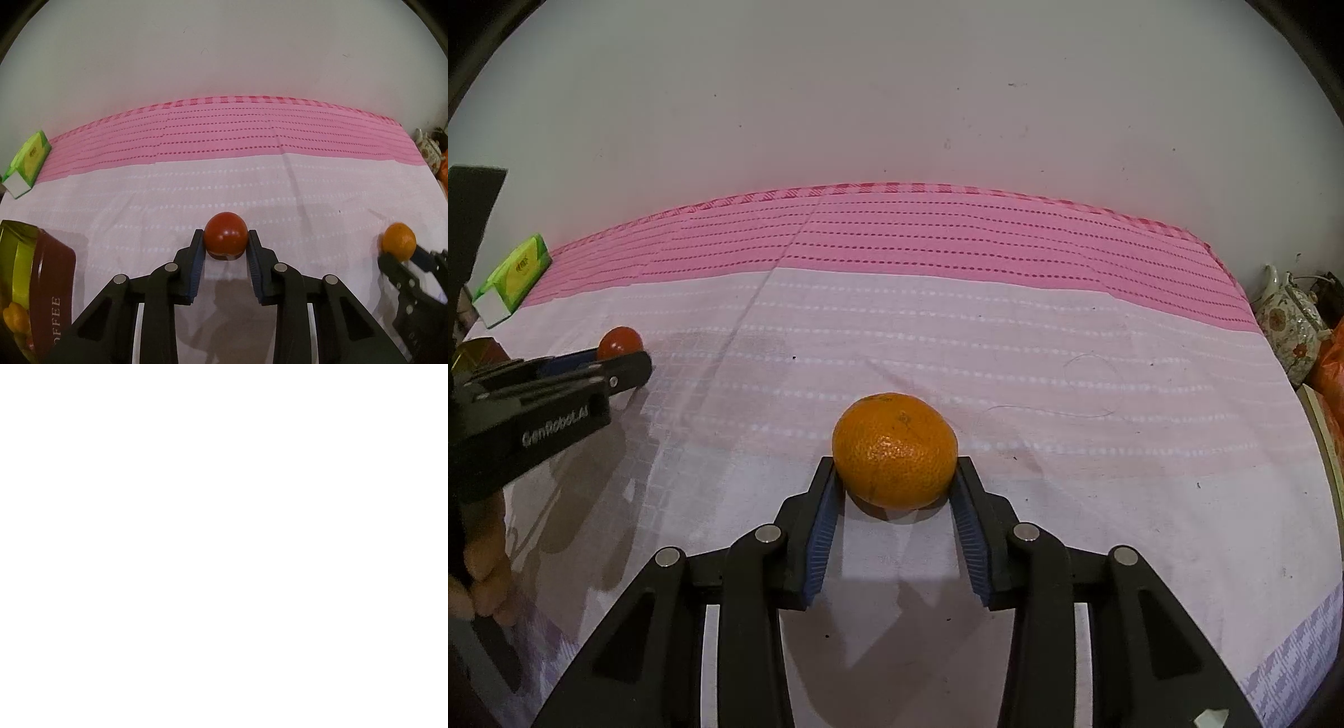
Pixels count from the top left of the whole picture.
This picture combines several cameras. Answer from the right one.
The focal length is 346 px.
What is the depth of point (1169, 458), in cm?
12.4
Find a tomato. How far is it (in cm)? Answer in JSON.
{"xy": [619, 341], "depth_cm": 14.6}
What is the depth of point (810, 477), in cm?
12.7
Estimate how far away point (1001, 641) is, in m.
0.086
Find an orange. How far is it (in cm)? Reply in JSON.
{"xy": [894, 473], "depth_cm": 10.1}
